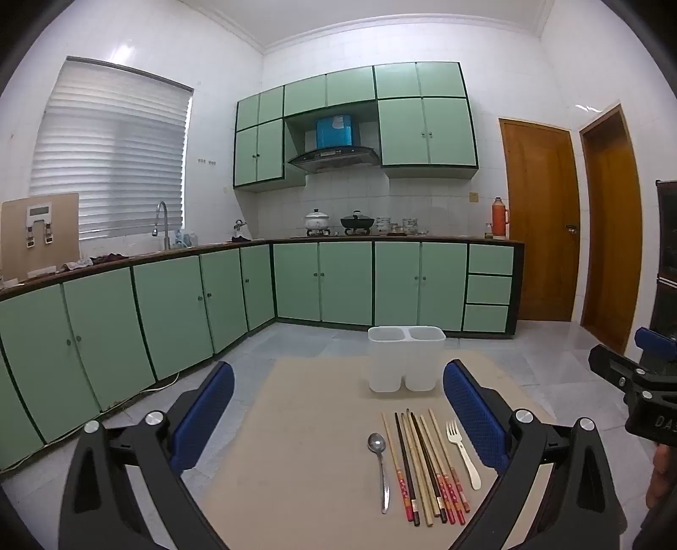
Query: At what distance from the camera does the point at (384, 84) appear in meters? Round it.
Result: 1.7 meters.
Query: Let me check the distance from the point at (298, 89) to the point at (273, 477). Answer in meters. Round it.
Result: 2.8 meters.
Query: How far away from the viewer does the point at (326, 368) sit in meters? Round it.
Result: 0.6 meters.
